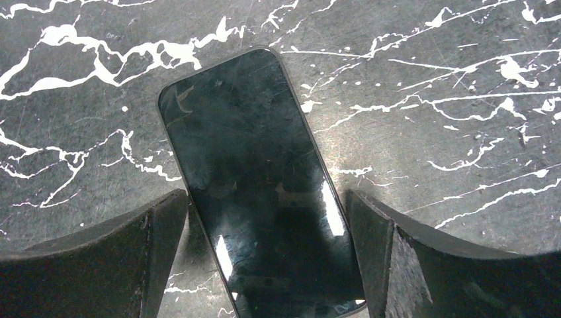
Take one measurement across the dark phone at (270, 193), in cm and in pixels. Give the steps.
Physical size ≈ 7.3 cm
Edges: (201, 221), (326, 172)
Size in pixels = √((326 − 201)² + (221 − 172)²) = 134 px
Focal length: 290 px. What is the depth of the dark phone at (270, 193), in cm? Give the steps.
Distance from the camera = focal length × physical size ÷ size in pixels = 290 × 7.3 ÷ 134 = 15.8 cm
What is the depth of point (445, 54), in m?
0.15
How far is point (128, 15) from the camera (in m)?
0.16
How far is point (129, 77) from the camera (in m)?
0.16
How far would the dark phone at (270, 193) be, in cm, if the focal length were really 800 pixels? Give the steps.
Distance from the camera = focal length × physical size ÷ size in pixels = 800 × 7.3 ÷ 134 = 43.6 cm
